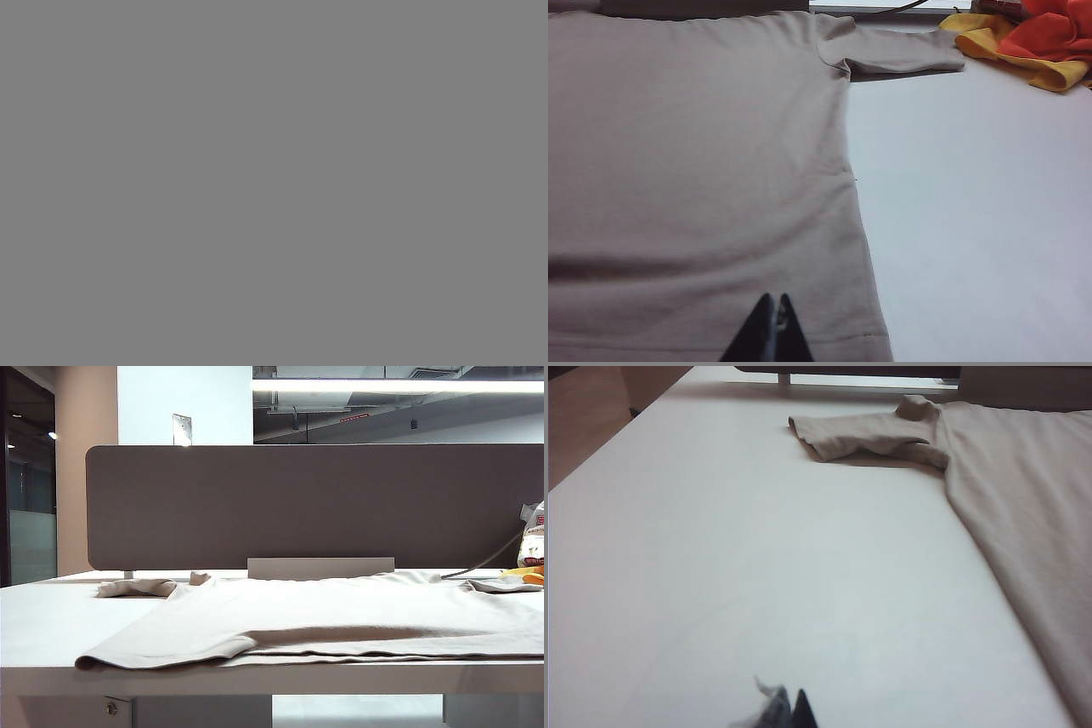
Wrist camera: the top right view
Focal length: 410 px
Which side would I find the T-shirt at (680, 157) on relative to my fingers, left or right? The answer is left.
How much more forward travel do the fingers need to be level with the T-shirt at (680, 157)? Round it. That'd be 24 centimeters.
